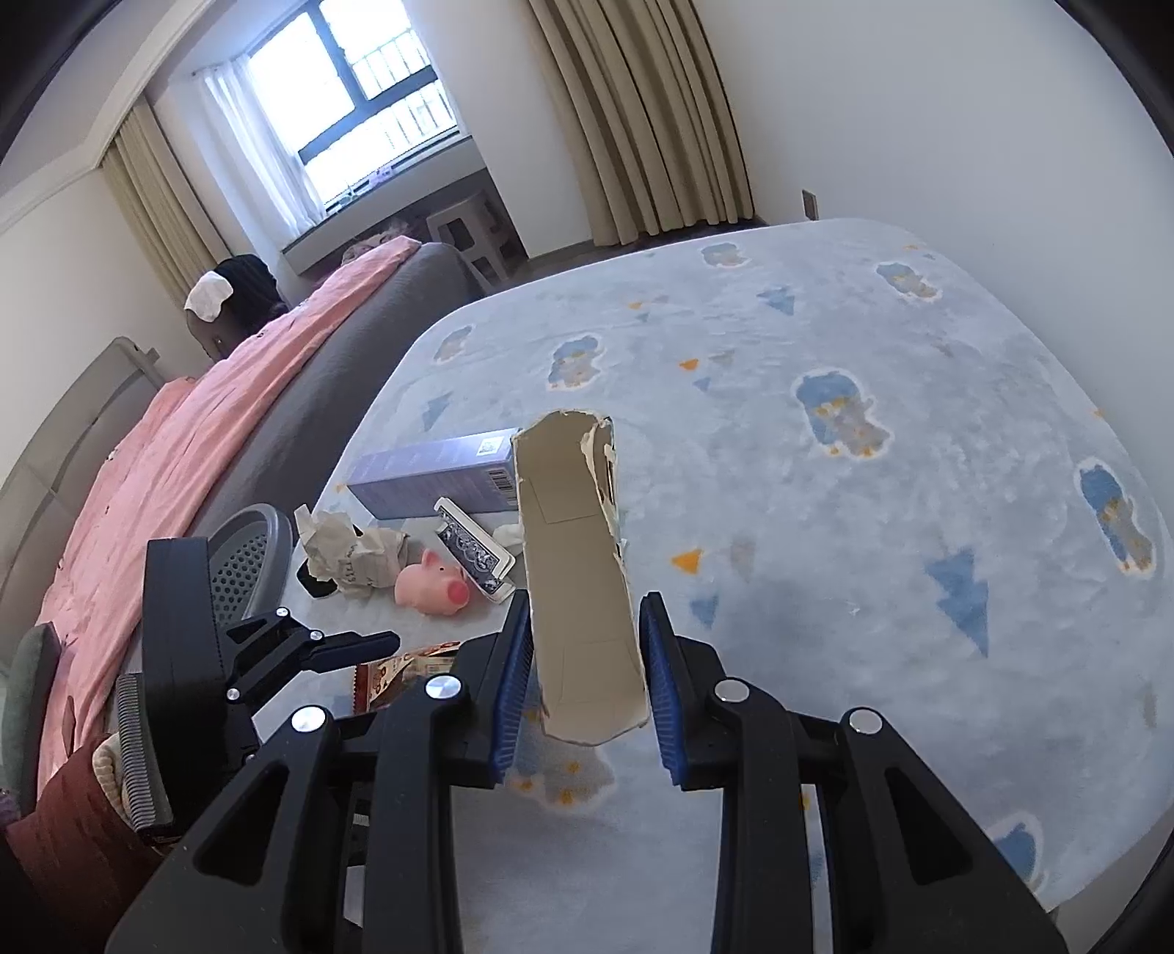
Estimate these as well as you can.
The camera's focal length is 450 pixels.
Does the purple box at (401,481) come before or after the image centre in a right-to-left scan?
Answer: After
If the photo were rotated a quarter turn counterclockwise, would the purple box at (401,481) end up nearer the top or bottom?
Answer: Bottom
